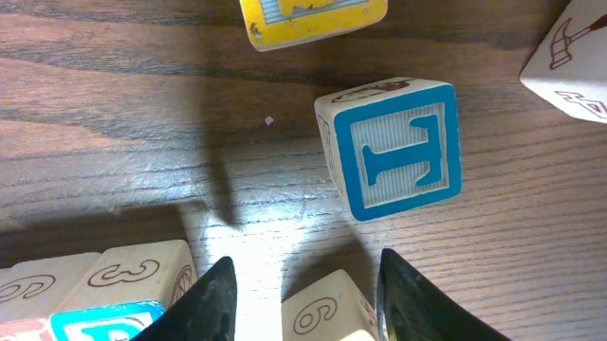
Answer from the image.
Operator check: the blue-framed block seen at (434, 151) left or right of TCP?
Right
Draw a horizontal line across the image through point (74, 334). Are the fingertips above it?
Yes
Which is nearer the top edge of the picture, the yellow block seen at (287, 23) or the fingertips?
The yellow block seen at (287, 23)
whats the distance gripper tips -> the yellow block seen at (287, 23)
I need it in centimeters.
7.2 cm
